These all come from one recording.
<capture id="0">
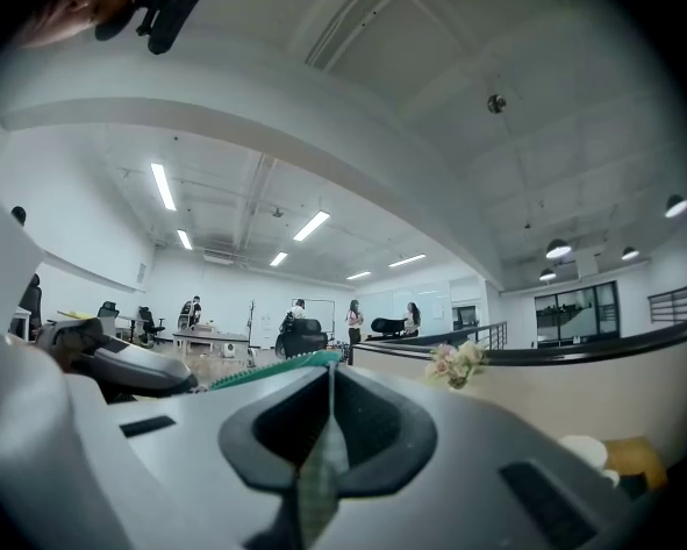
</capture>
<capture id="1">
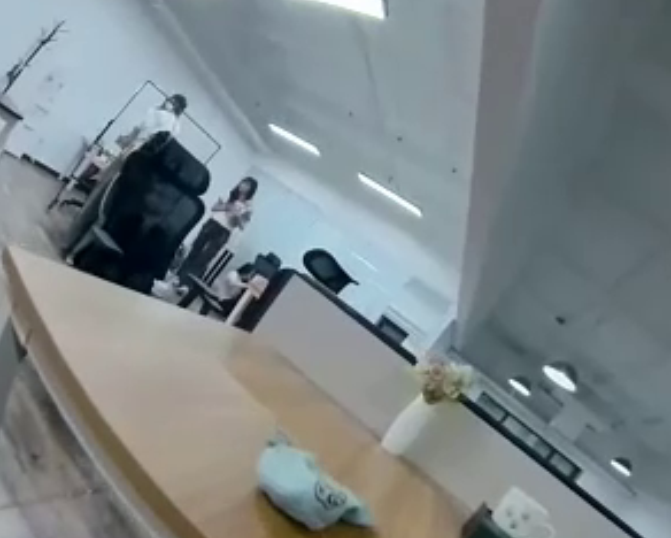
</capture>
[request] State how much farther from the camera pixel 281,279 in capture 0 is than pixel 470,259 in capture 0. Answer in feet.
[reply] 10.1
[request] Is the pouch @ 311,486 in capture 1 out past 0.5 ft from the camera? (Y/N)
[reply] Y
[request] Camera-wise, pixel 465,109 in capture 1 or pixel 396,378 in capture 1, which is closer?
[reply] pixel 396,378 in capture 1
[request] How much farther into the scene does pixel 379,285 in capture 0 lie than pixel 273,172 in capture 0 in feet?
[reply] 10.7
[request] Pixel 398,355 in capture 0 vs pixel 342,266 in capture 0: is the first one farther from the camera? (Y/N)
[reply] N
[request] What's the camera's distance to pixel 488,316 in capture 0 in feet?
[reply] 12.2
